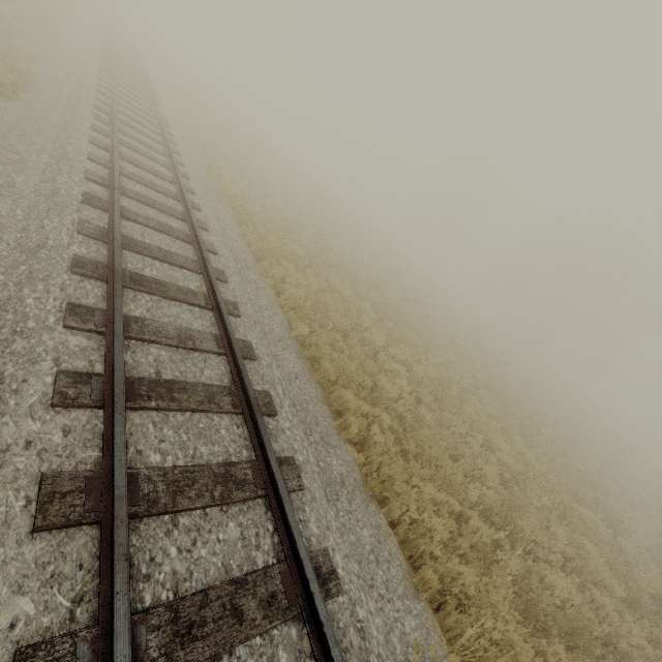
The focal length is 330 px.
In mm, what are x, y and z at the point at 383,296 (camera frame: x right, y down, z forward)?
(2460, -1632, 15586)

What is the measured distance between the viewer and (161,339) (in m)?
4.37

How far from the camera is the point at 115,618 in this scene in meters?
2.09

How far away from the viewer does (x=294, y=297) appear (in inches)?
355

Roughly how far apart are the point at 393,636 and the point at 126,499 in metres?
3.11

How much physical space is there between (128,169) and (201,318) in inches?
209

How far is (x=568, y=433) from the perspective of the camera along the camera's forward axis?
1881 centimetres

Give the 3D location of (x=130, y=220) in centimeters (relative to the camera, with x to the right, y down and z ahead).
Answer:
(-375, -206, 620)

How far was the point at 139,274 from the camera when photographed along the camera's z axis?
509cm

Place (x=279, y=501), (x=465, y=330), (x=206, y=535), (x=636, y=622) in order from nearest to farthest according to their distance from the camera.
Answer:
(x=206, y=535), (x=279, y=501), (x=636, y=622), (x=465, y=330)

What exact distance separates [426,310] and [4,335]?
1927 centimetres

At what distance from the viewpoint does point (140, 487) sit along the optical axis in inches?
114

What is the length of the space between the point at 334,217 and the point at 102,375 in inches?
923

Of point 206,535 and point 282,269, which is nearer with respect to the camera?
point 206,535

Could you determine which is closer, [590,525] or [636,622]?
[636,622]

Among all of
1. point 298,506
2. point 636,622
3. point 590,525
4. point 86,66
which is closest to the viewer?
point 298,506

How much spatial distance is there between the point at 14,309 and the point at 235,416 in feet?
8.63

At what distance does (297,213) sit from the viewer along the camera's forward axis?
1759cm

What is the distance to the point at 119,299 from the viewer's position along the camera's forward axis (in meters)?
4.18

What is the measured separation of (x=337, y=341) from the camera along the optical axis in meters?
8.73

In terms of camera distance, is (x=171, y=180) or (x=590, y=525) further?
(x=590, y=525)

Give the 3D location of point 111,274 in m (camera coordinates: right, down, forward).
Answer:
(-3.10, -0.80, 4.67)
